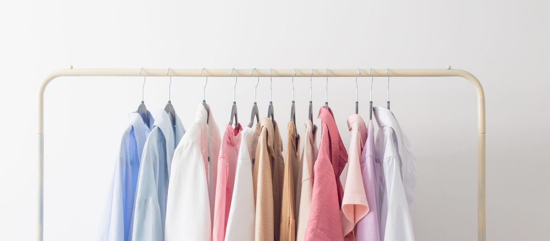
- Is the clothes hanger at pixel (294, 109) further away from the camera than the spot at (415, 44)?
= No.
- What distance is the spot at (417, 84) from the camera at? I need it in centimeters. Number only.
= 124.4
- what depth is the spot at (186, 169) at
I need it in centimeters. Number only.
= 77.6
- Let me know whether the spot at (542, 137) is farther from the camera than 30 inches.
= Yes.
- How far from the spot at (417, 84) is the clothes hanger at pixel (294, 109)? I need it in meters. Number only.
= 0.564
